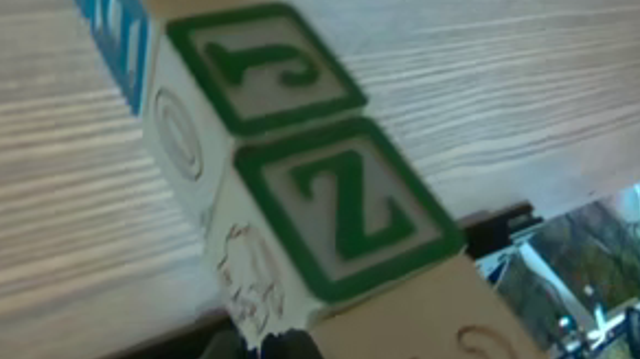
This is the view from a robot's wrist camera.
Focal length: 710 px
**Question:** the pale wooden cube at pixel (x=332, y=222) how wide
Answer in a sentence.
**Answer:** It measures about 39 mm.

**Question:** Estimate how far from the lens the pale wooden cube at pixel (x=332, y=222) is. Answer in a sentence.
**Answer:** It's about 111 mm away.

